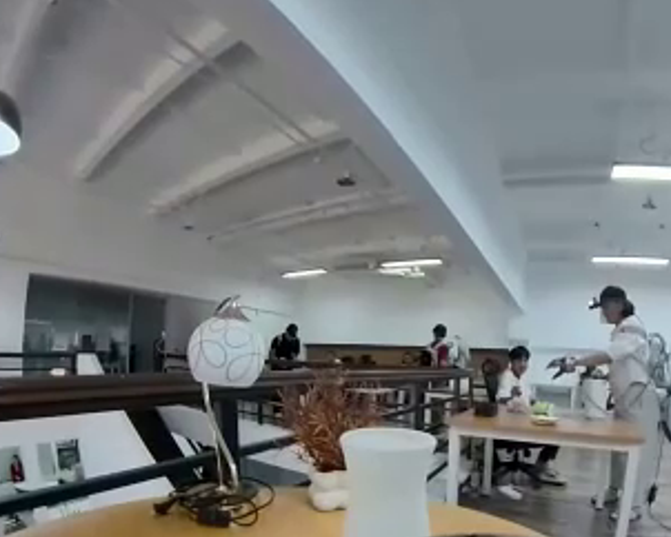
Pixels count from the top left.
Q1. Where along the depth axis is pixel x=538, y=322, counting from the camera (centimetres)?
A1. 448.5 centimetres.

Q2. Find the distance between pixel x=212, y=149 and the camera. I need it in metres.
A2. 4.403 metres.

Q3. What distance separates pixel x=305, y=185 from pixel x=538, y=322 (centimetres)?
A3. 392.6 centimetres.

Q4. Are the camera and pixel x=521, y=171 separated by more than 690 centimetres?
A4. No.

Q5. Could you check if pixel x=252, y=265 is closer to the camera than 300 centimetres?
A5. No.

